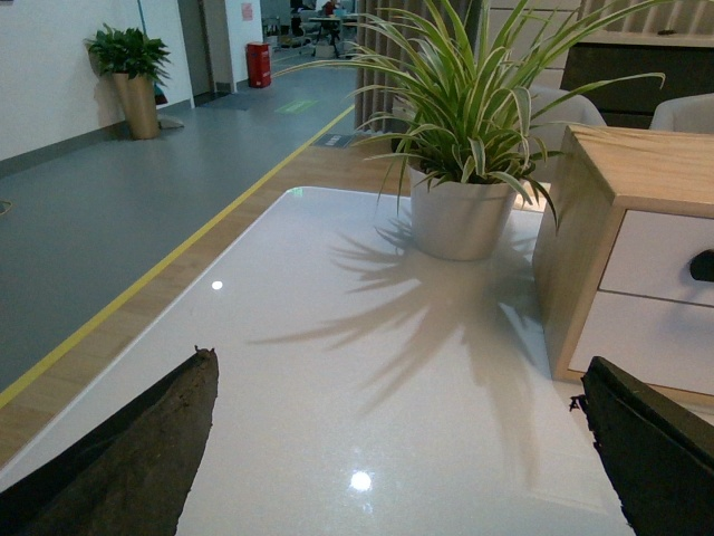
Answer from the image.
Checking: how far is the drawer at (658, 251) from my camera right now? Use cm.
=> Approximately 37 cm.
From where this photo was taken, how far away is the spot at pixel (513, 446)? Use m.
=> About 0.41 m from the camera.
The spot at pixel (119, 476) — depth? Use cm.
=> The camera is 7 cm from the spot at pixel (119, 476).
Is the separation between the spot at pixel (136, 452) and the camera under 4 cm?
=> no
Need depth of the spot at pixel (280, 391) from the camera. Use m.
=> Close to 0.46 m.
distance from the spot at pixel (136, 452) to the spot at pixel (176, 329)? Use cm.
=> Roughly 51 cm in a straight line.
